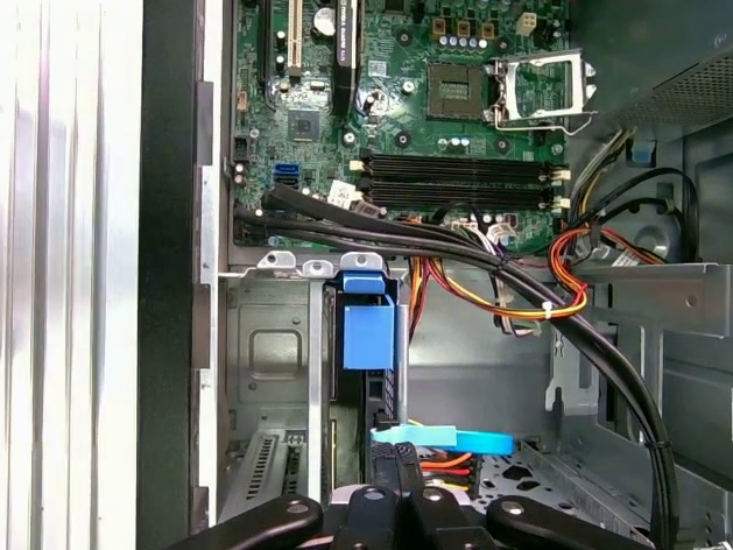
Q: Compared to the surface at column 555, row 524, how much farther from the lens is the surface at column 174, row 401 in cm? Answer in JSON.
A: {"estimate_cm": 6}
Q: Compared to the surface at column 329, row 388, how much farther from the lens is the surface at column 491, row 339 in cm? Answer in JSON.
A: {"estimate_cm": 17}
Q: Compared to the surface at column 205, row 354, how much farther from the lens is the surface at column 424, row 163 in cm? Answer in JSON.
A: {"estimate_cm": 16}
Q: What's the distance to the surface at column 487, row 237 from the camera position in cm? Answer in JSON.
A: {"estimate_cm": 32}
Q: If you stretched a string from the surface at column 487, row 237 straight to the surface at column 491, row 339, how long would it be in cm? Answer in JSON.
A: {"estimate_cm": 9}
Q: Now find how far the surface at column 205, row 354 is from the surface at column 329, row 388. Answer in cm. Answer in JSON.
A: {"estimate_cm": 5}
